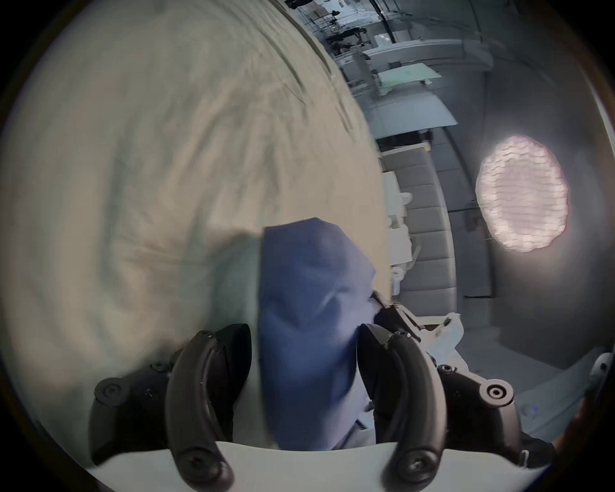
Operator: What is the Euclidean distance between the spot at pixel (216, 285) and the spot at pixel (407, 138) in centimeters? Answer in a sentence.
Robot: I get 469.8 cm.
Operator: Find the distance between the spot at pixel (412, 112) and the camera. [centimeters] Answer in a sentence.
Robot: I'd say 218.8 cm.
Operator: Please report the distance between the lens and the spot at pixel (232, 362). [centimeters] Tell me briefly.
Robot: 7.7 cm.
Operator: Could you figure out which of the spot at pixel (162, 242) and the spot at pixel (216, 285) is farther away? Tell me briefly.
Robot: Looks like the spot at pixel (216, 285).
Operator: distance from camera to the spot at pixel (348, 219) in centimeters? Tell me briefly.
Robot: Estimated at 28.6 cm.
